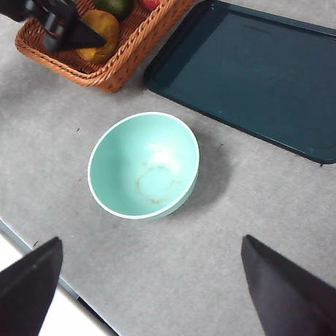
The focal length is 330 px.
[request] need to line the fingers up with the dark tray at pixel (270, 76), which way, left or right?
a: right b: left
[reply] a
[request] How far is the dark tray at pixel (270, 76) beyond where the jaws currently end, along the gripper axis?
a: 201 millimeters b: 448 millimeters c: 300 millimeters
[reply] c
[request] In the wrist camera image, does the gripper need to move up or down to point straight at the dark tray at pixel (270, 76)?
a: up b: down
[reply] a
